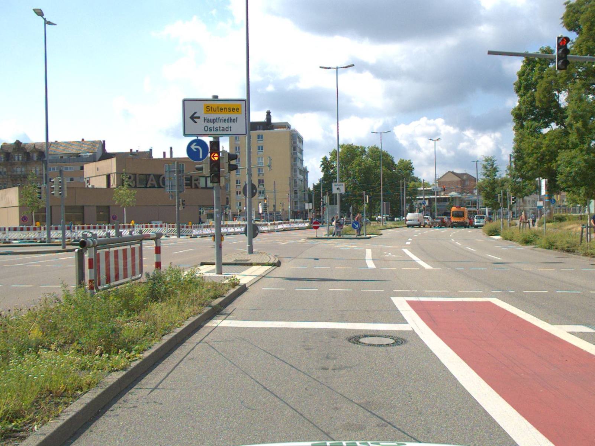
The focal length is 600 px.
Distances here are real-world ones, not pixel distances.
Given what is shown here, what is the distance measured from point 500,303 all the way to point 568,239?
55.8 ft

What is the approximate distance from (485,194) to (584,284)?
4232 centimetres

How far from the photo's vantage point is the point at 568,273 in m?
16.5

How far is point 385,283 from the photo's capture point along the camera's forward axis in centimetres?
1418

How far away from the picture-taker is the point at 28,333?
6.56 m

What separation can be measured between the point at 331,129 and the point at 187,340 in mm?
37689

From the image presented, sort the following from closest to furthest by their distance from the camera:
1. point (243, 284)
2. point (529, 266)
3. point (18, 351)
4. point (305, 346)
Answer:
1. point (18, 351)
2. point (305, 346)
3. point (243, 284)
4. point (529, 266)

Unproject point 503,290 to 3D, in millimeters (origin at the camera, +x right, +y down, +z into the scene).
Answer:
(4411, 1386, 12651)

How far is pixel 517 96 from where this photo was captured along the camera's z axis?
57.1 metres

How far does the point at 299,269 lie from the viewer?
18286 millimetres

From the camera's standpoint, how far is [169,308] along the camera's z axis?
8.47 meters

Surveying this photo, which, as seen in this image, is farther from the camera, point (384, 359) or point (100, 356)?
point (384, 359)

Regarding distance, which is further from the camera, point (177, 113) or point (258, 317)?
point (177, 113)

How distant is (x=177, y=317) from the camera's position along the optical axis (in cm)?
821

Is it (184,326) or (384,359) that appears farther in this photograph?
(184,326)

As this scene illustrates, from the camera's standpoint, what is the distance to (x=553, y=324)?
8504 mm

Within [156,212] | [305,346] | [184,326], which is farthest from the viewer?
[156,212]

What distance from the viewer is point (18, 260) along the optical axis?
2315 cm

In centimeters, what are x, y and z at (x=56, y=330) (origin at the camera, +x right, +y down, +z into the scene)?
(-270, 115, 687)

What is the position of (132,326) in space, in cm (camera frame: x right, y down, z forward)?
(-196, 118, 726)

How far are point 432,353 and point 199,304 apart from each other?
4061 millimetres

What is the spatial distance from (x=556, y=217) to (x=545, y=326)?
6822cm

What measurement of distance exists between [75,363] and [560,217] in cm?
7361
